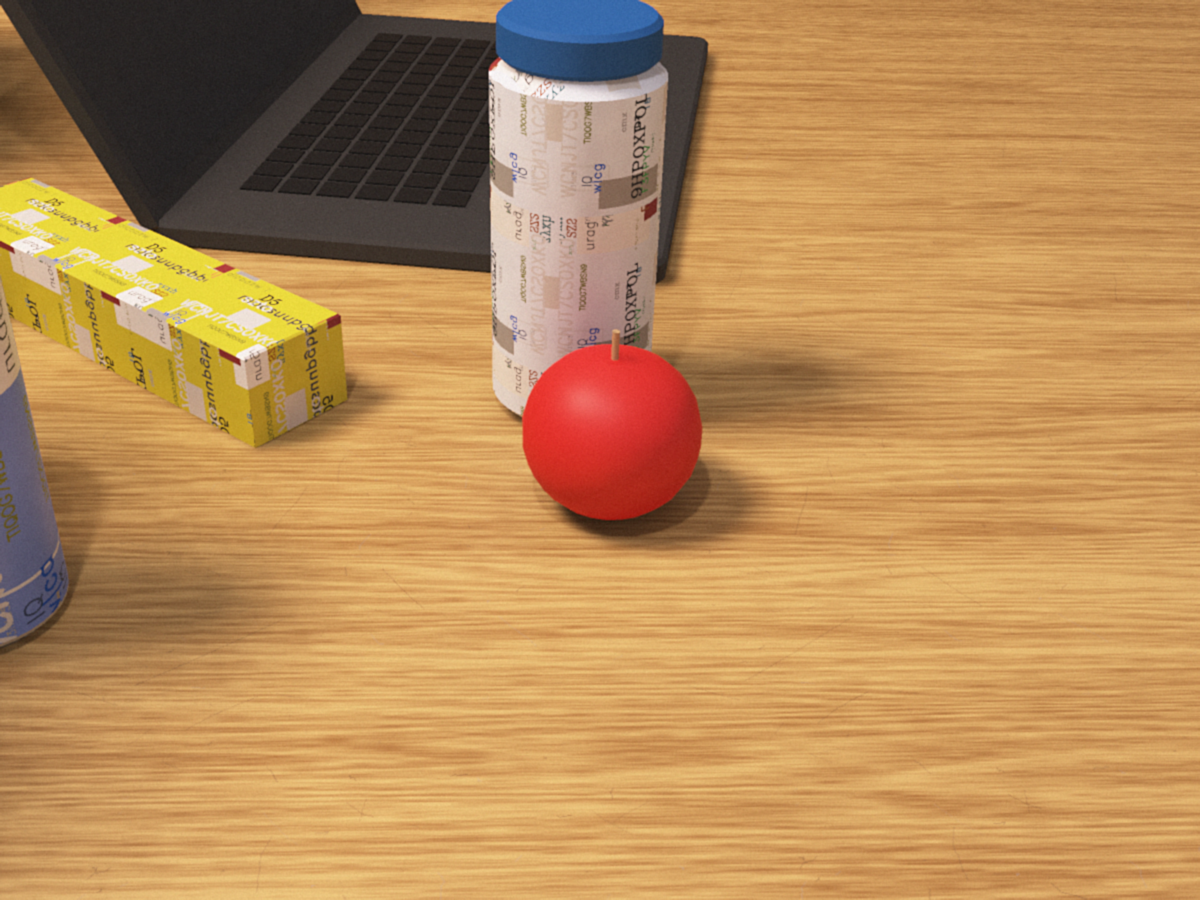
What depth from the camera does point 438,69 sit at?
2.719 feet

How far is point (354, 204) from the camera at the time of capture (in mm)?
658

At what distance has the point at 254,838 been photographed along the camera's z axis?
0.35 meters

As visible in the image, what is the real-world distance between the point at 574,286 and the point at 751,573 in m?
0.12

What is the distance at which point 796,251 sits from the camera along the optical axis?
658mm

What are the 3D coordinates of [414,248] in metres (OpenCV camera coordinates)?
(-0.084, -0.091, 0.623)

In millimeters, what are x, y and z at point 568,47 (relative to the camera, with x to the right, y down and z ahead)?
(-10, -127, 435)

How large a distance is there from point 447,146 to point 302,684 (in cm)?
39.8

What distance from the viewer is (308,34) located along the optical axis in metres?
0.84

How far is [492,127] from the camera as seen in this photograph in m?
0.47

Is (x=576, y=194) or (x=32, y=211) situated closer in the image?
(x=576, y=194)

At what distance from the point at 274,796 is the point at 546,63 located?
0.24m

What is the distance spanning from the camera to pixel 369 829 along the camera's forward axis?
354mm

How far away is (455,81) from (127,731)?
0.52m

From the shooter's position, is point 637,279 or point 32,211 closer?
point 637,279

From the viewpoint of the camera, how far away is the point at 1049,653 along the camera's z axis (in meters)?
0.42

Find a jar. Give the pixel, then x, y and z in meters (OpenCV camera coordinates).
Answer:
[573,182], at (-0.009, -0.089, 0.457)

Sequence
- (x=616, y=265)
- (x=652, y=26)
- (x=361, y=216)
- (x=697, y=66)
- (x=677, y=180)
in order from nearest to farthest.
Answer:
(x=652, y=26) < (x=616, y=265) < (x=361, y=216) < (x=677, y=180) < (x=697, y=66)
